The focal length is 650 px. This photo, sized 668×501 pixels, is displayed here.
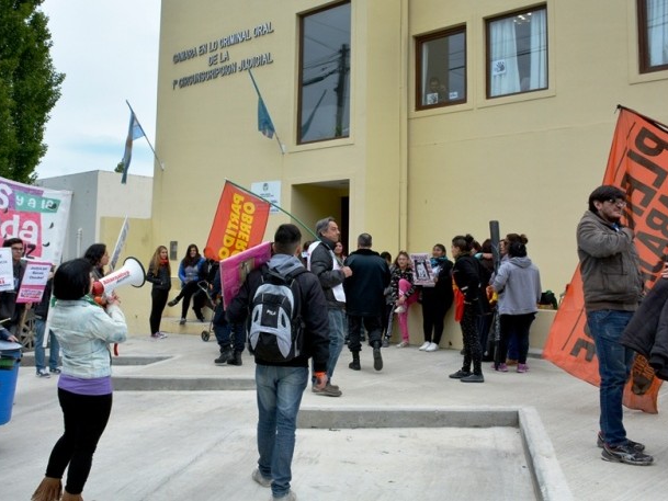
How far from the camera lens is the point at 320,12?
13.6 meters

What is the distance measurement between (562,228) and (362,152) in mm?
3817

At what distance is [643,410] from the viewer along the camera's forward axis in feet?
20.9

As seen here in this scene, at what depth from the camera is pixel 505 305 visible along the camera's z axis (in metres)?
9.09

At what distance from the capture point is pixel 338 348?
732cm

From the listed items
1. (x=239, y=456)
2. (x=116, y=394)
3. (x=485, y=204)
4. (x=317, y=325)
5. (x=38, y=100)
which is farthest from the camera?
(x=38, y=100)

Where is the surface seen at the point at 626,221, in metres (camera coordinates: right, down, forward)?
(2.91, -0.28, 6.65)

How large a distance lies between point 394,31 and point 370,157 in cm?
275

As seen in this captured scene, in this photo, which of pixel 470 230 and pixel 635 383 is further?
pixel 470 230

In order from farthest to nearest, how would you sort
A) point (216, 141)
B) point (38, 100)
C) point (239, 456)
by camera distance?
point (38, 100) > point (216, 141) > point (239, 456)

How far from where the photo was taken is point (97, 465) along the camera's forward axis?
5.19 metres

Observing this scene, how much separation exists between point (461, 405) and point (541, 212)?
5763mm

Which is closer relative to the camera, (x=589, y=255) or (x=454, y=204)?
(x=589, y=255)

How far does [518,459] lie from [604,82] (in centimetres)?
782

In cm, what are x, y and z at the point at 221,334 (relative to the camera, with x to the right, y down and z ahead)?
(-167, 125, 947)

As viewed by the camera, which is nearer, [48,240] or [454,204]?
[48,240]

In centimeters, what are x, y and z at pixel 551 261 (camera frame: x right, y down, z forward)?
(370, 19, 1132)

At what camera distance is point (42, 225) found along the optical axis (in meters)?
8.55

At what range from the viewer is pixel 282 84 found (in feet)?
45.2

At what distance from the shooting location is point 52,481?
4.04m

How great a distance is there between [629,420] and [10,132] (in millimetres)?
16403

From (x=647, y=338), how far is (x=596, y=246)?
0.73 m

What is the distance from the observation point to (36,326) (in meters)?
8.73
